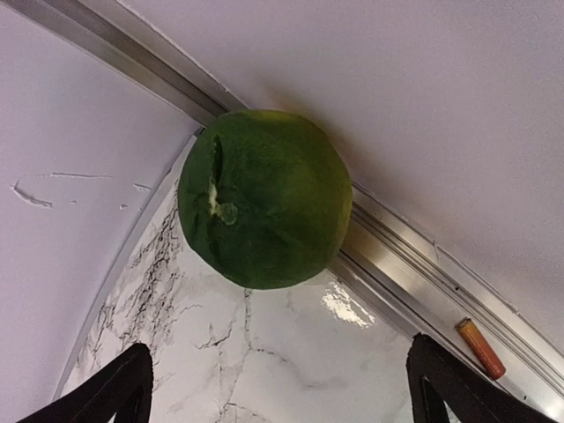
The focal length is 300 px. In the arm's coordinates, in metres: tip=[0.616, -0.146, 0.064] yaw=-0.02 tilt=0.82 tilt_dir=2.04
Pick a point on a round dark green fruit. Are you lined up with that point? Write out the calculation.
Round dark green fruit: at (265, 189)
Spot straight below the gripper: (325, 337)
Offset right in the picture ≈ 0.001 m
Offset up in the picture ≈ 0.058 m
Picture right, in the arm's axes = (cos(yaw), sin(yaw)) = (cos(-0.02), sin(-0.02)) = (1.000, -0.020)
Picture up, in the arm's axes = (-sin(yaw), cos(yaw)) = (0.020, 1.000)
Move = offset right × picture right + offset up × picture up = 0.001 × (1.000, -0.020) + 0.058 × (0.020, 1.000) = (0.002, 0.058) m
New position = tip + move = (0.616, -0.146) + (0.002, 0.058) = (0.618, -0.088) m
Length of the move = √(0.002² + 0.058²) = 0.058 m
Lined up (within 0.02 m)? 0.058 ≥ 0.02, so no
